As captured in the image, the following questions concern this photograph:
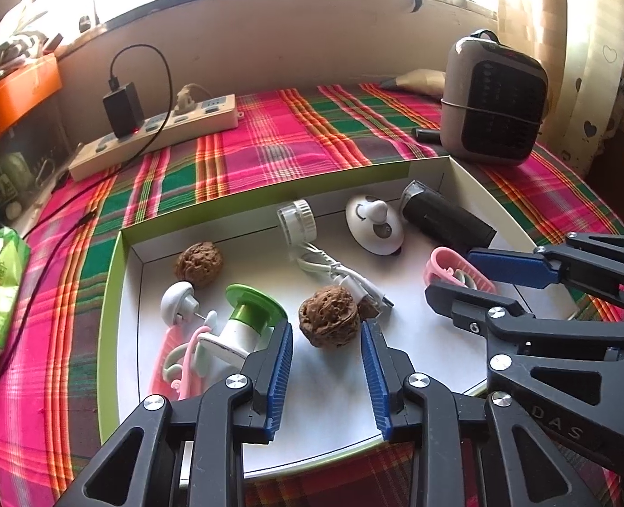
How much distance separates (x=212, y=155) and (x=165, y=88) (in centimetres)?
27.0

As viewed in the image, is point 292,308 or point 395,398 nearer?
point 395,398

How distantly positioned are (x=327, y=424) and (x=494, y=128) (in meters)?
0.28

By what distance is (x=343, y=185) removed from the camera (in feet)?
0.59

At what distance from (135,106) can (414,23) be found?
495 millimetres

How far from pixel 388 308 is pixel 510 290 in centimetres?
8.7

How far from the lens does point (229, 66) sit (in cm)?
38.4

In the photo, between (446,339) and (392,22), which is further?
(392,22)

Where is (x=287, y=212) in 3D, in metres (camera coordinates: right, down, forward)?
(-0.014, -0.024, 0.160)

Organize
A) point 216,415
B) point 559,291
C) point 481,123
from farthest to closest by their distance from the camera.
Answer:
point 481,123
point 559,291
point 216,415

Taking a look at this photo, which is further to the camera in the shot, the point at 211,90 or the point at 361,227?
the point at 211,90

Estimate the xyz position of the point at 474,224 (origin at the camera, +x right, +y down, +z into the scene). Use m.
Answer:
(0.099, -0.018, 0.148)

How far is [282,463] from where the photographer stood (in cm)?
9.8

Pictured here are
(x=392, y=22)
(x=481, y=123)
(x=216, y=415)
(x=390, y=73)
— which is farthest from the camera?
(x=390, y=73)

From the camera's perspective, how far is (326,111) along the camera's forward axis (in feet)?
1.11

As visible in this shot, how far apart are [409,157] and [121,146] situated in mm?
343

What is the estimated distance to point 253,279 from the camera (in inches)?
6.39

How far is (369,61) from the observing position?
42.0 centimetres

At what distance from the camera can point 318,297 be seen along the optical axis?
122 mm

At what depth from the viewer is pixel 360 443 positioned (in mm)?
103

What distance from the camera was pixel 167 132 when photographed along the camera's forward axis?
0.29 m

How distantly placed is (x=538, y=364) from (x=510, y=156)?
0.26 metres

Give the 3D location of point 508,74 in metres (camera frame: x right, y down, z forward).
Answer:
(0.177, -0.166, 0.168)
